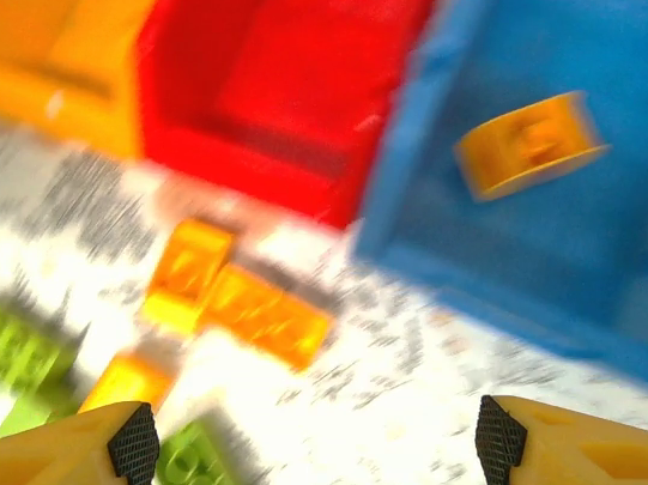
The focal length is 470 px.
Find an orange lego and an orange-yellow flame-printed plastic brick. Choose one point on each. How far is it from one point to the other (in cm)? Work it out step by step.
Orange lego: pixel (264, 315), depth ~ 24.2 cm
Orange-yellow flame-printed plastic brick: pixel (200, 248), depth ~ 25.3 cm
Gap across the image ~ 4.9 cm
Depth gap = 25.3 - 24.2 = 1.1 cm
Distance = sqrt(gap across the image**2 + depth gap**2) = sqrt(4.9**2 + 1.1**2) = 5.0 cm
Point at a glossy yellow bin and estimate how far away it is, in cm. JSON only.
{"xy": [40, 30], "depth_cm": 29.4}
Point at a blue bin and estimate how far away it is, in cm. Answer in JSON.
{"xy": [575, 264], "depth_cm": 25.0}
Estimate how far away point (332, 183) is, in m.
0.228
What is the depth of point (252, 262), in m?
0.269
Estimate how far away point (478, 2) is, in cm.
16.6
